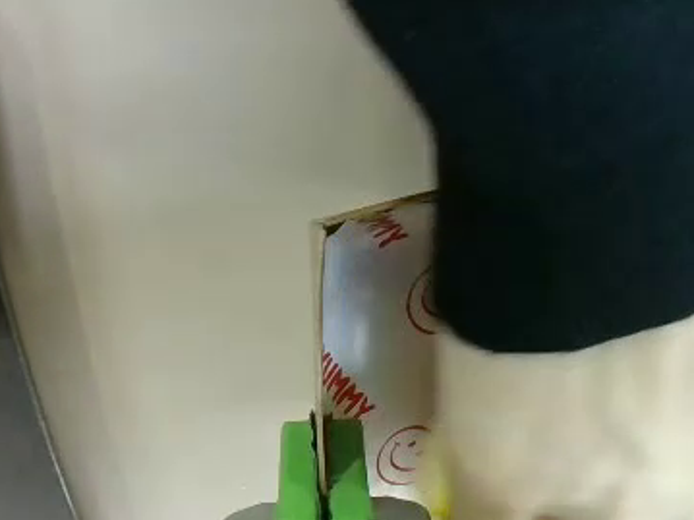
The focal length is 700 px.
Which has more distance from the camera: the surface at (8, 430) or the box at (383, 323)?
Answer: The surface at (8, 430).
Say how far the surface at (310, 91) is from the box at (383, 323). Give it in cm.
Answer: 14.6 centimeters.
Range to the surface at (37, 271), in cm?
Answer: 29.0 centimeters.
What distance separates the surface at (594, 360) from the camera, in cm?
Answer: 17.2 centimeters.
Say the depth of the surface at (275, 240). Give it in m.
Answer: 0.297 meters.
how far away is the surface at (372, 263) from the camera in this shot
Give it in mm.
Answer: 154 millimeters.
